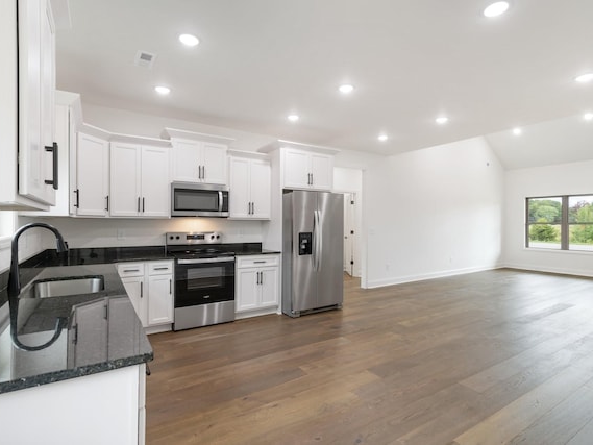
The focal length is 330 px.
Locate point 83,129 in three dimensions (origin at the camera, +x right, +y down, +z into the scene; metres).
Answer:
(-2.18, -0.95, 3.38)

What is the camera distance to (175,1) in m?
2.08

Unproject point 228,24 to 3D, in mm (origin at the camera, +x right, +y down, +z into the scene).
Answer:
(-479, -1402, 2322)

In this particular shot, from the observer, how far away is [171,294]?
12.6ft

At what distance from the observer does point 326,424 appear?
2.12 m

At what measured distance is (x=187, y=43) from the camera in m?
2.56

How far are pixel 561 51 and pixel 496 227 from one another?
304 inches

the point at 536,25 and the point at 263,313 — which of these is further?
the point at 263,313

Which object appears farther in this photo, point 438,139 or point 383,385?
point 438,139

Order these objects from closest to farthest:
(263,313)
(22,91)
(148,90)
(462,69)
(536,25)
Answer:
(22,91), (536,25), (462,69), (148,90), (263,313)

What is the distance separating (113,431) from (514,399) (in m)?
2.66

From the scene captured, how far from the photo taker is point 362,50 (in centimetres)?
264

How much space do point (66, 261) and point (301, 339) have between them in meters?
2.57

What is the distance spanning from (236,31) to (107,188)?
91.7 inches

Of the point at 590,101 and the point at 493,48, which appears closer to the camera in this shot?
the point at 493,48

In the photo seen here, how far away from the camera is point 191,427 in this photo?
209 cm

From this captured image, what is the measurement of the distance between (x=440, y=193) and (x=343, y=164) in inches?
120

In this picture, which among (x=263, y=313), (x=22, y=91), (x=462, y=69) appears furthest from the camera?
(x=263, y=313)

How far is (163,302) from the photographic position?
12.5ft

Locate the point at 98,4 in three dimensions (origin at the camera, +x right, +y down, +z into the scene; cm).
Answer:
(-127, -140, 212)

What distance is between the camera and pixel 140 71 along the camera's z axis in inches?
119

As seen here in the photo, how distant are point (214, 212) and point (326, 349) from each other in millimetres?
2179

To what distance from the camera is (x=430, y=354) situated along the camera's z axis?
3.21 m
